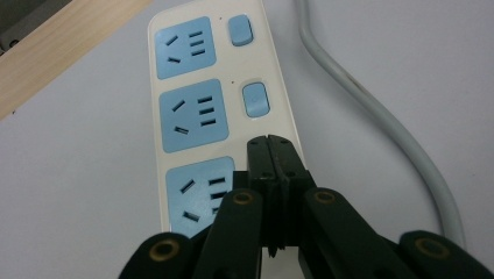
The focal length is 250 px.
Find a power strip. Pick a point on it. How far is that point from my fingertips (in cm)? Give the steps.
Where the fingertips would meet: pixel (269, 154), depth ≈ 11.2 cm
Power strip: pixel (221, 104), depth ≈ 12.6 cm
Ahead = object depth - fingertip depth = 12.6 - 11.2 = 1.4 cm
Right of the fingertips ≈ -2.3 cm
Down from the fingertips ≈ -2.4 cm
Total distance = sqrt(ahead^2 + right^2 + down^2) = sqrt(1.4^2 + (-2.3)^2 + (-2.4)^2) = 3.6 cm
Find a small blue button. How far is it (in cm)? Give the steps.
Position in the image: (256, 101)
Opposite edges: (245, 102), (266, 97)
Span in the image = sqrt((266 - 245)^2 + (102 - 97)^2) = 22 px
Real span ≈ 1.0 cm
Depth = focal length * real span / span in the image = 250 * 1.0 / 22 = 11.4 cm
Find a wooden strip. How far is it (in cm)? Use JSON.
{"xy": [84, 22], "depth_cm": 24.0}
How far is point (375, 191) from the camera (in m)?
0.129
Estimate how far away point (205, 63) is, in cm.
13.5
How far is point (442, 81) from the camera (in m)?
0.139
